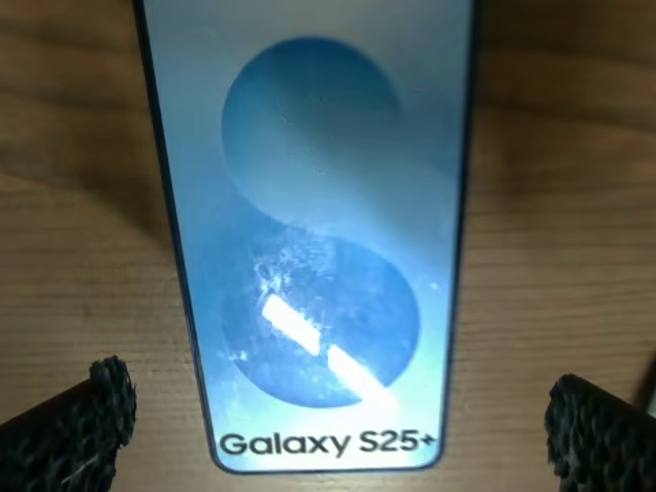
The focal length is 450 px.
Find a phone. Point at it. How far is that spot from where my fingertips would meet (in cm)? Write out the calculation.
Where the fingertips would meet: at (334, 403), depth ≈ 9.5 cm
Phone: at (330, 424), depth ≈ 13.6 cm
Forward = object depth - fingertip depth = 13.6 - 9.5 = 4.1 cm
Right of the fingertips ≈ -0.2 cm
Down from the fingertips ≈ 2.1 cm
Straight-line distance = √(forward² + right² + down²) = √(4.1² + (-0.2)² + 2.1²) = 4.6 cm
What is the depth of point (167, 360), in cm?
13.7
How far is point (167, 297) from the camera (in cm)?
12.9
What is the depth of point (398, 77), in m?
0.099
